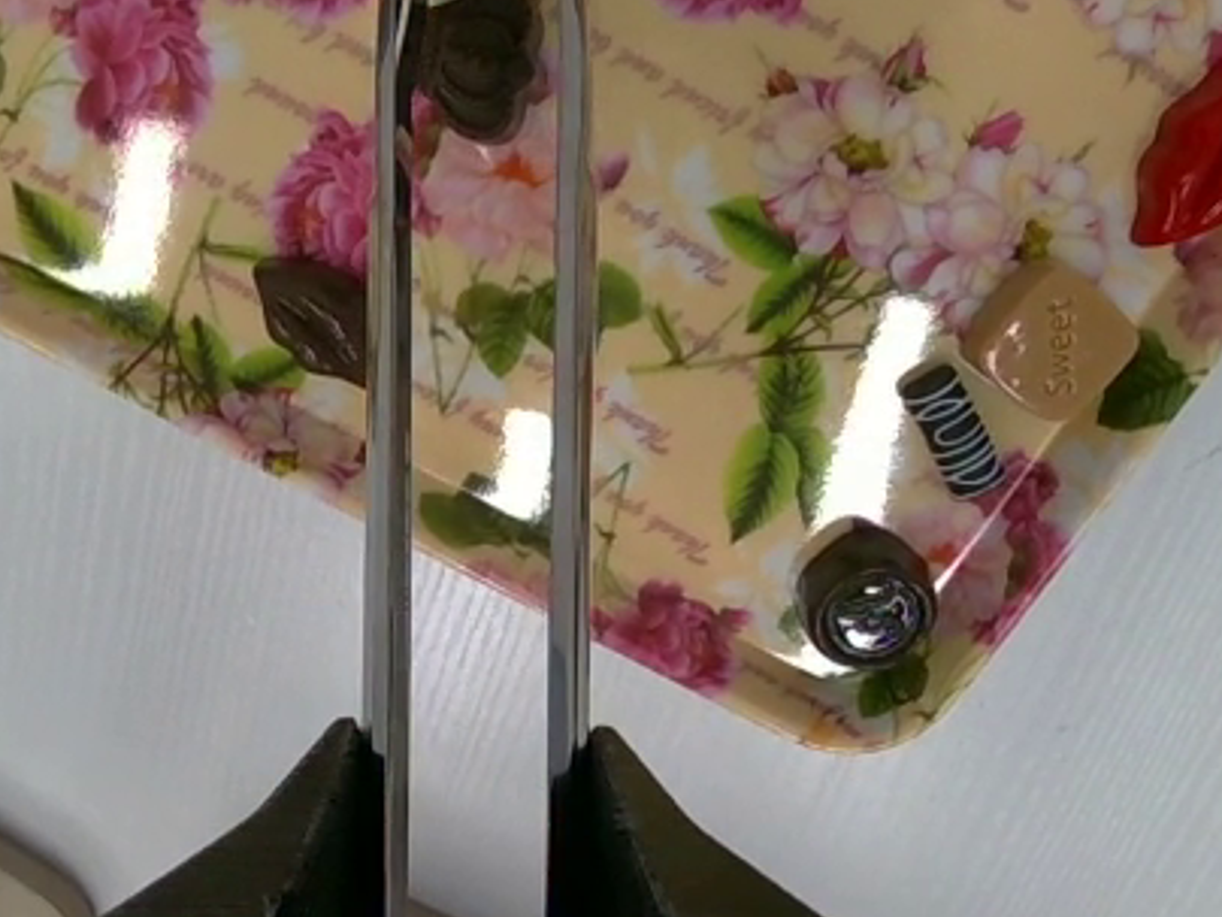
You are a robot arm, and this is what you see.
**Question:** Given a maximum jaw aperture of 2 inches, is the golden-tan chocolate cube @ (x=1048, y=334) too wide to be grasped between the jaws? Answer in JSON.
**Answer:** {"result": false}

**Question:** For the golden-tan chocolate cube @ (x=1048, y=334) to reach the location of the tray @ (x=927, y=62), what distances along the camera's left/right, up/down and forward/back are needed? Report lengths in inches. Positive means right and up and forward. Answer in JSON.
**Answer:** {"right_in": -1.0, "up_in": 1.9, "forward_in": -0.3}

